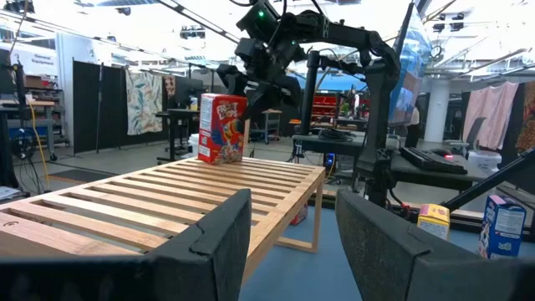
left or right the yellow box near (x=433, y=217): right
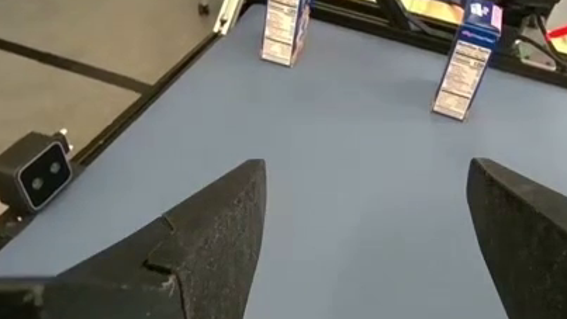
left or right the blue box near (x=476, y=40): right
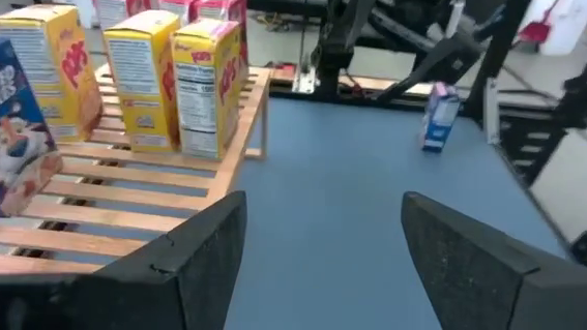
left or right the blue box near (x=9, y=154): left
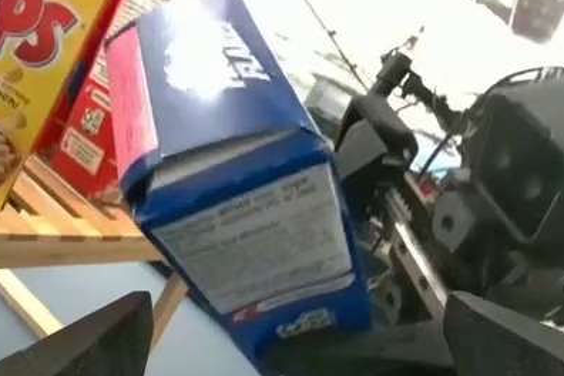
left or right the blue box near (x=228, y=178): left
